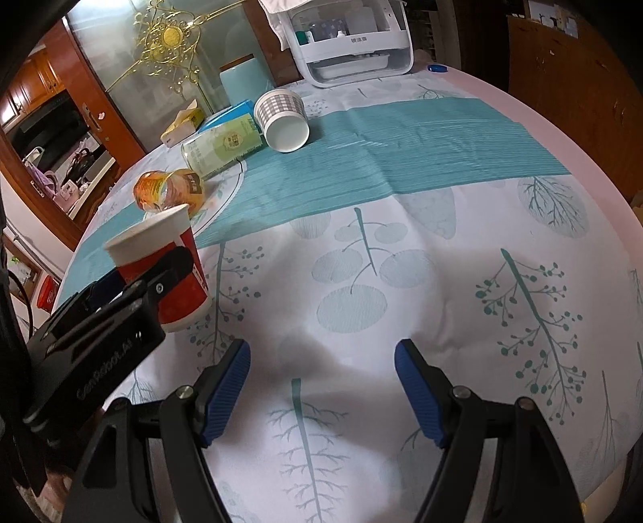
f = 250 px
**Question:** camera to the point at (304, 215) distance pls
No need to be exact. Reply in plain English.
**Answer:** About 211 millimeters.

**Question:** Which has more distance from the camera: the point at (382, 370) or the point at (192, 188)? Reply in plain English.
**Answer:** Farther: the point at (192, 188)

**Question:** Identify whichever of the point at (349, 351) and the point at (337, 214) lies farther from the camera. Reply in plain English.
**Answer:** The point at (337, 214) is more distant.

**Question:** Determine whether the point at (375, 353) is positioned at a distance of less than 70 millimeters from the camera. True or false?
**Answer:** False.

